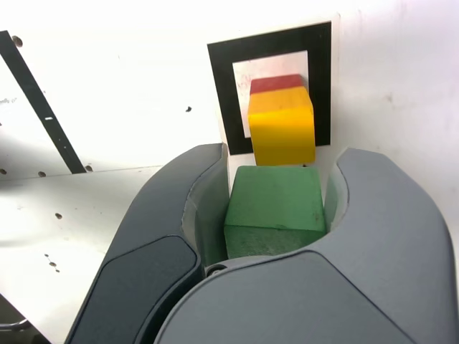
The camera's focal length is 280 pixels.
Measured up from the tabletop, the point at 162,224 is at 190 millimeters.
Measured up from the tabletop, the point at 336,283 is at 209 millimeters.
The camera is 245 millimeters above the tabletop.
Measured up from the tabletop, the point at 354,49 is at 0 millimeters.
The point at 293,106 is 74 millimeters above the tabletop.
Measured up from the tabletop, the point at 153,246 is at 197 millimeters.
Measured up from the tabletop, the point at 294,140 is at 79 millimeters.
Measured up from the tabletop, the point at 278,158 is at 78 millimeters.
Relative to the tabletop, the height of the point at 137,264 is 203 millimeters.
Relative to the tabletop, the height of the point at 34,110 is 0 millimeters.
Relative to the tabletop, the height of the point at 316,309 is 214 millimeters.
